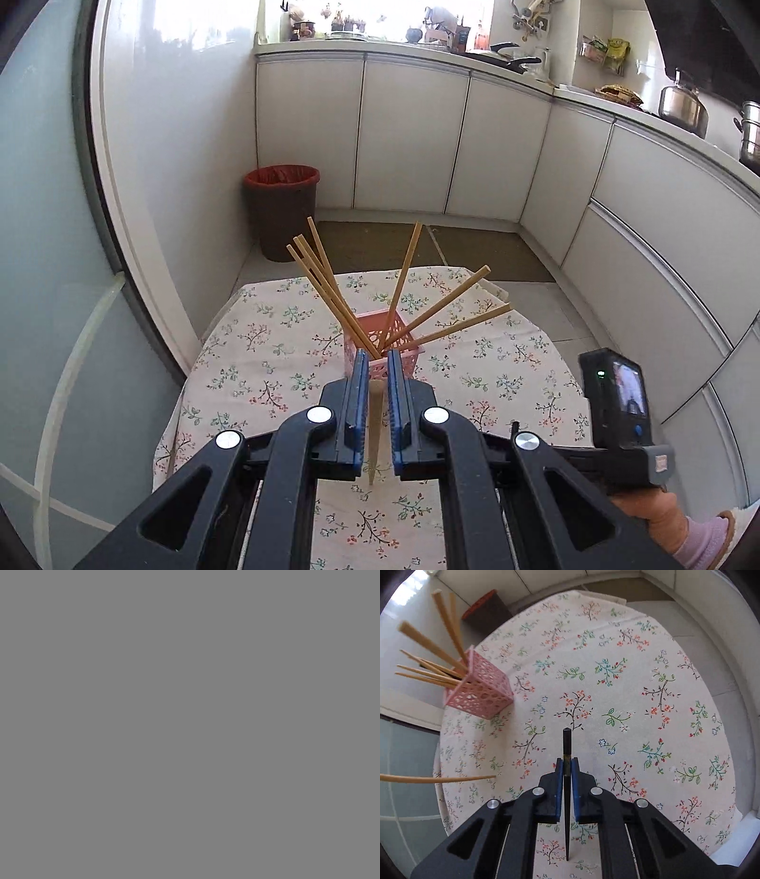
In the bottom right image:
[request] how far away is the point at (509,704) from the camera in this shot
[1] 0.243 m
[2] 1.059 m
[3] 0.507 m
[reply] 1
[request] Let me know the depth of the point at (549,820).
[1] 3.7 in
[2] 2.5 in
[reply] 2
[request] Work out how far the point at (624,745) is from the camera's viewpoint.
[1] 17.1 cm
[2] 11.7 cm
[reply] 1
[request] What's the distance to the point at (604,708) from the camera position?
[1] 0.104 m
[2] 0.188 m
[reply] 2
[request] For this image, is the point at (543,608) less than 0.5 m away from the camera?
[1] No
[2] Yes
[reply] 2
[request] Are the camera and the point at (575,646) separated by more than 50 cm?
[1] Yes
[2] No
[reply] 2
